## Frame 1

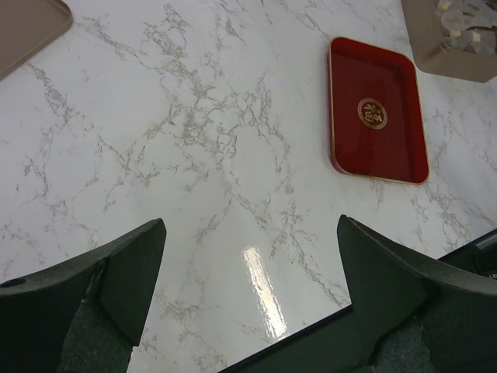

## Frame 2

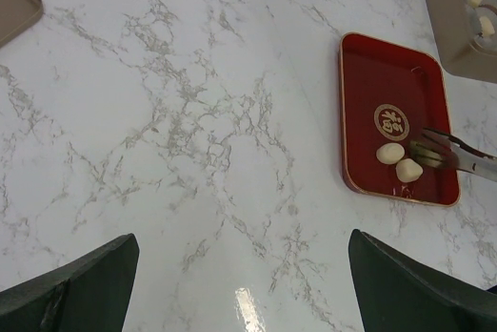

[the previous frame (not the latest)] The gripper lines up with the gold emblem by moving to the right.
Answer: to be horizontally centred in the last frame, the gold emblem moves left.
